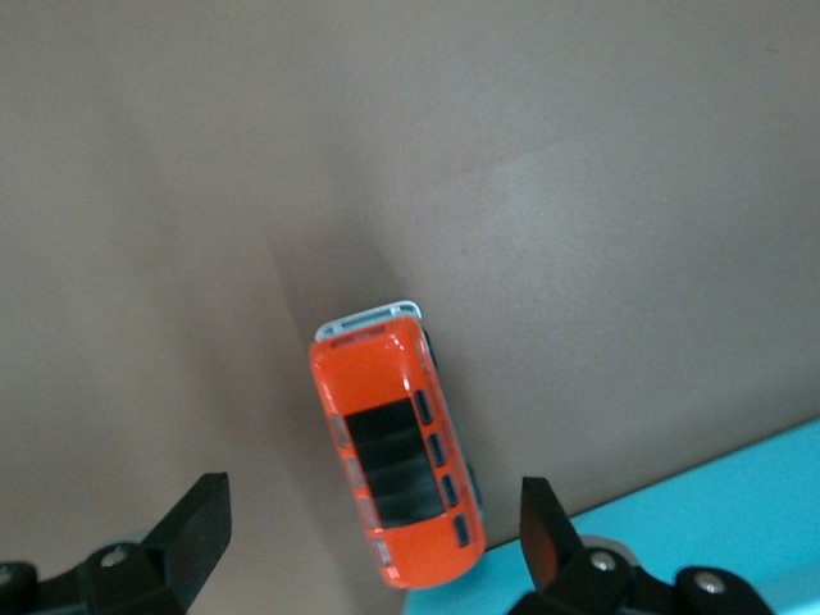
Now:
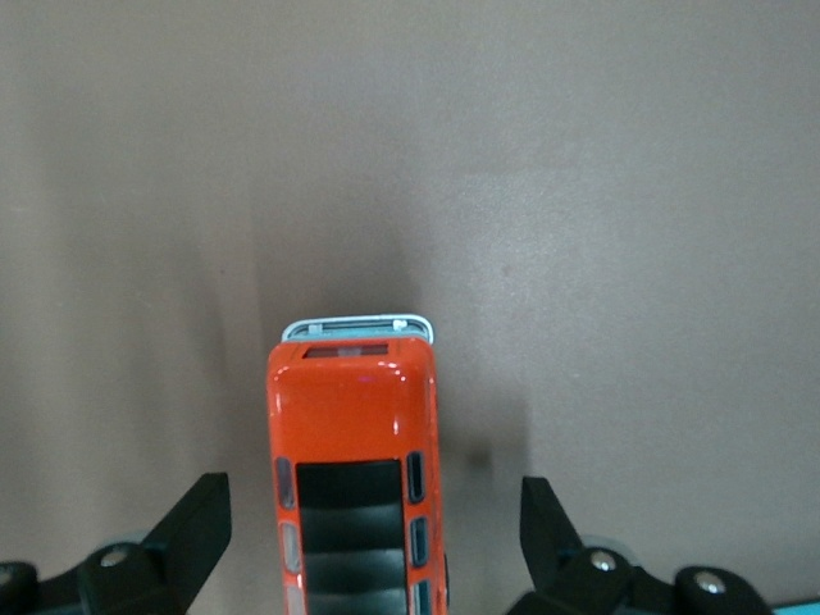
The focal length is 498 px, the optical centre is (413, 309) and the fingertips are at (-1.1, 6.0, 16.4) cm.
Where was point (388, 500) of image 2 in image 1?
[409, 425]
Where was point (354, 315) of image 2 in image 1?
[362, 311]
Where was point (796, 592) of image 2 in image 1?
[746, 437]
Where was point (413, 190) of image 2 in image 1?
[383, 212]
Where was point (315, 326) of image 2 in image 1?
[336, 325]
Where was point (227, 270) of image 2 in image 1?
[265, 302]
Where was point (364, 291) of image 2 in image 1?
[366, 292]
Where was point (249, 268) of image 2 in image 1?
[280, 297]
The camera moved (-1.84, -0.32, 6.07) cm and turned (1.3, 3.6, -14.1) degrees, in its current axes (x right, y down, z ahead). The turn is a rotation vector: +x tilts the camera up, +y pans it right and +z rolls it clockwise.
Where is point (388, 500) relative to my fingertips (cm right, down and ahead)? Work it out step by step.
Match in image 1: (409, 425)
Lens distortion: small
Without the rotation = (409, 425) rotated by (-1.3, -3.6, 14.1) degrees = (348, 429)
Shift in y = 429 - 500 = -71 px
Pixels from centre = 429 - 309 = 120 px
Depth = (focal length * move down - pixels from centre * move ahead) / shift = (498 * (-0.32) - 120 * 6.07) / (-71) = (-159.36 - 728.4) / (-71) = -887.76 / (-71) = 12.5 cm
Right of the camera = (x - centre x) * depth / focal length = (388 - 413) * 12.5 / 498 = -0.6 cm
Down from the camera = (y - centre y) * depth / focal length = (500 - 309) * 12.5 / 498 = 4.8 cm
From the fingertips = (right, down, depth) - fingertips = (-0.6, 4.8, 12.5) - (-1.1, 6.0, 16.4) = (0.5, -1.2, -3.9) cm
Would the fingertips close on that exact spot? maybe
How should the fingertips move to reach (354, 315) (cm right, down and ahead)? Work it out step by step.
Match in image 1: (362, 311)
Lens distortion: small
Without the rotation = (362, 311) rotated by (-1.3, -3.6, 14.1) degrees = (330, 306)
Shift in x = 330 - 354 = -24 px
Pixels from centre = 330 - 413 = -83 px
Depth = (focal length * move right - pixels from centre * move ahead) / shift = (498 * (-1.84) - (-83) * 6.07) / (-24) = (-916.32 - (-503.81)) / (-24) = -412.51 / (-24) = 17.2 cm
Right of the camera = (x - centre x) * depth / focal length = (354 - 413) * 17.2 / 498 = -2.0 cm
Down from the camera = (y - centre y) * depth / focal length = (315 - 309) * 17.2 / 498 = 0.2 cm
From the fingertips = (right, down, depth) - fingertips = (-2.0, 0.2, 17.2) - (-1.1, 6.0, 16.4) = (-0.9, -5.8, 0.8) cm
Would the fingertips close on that exact spot? no
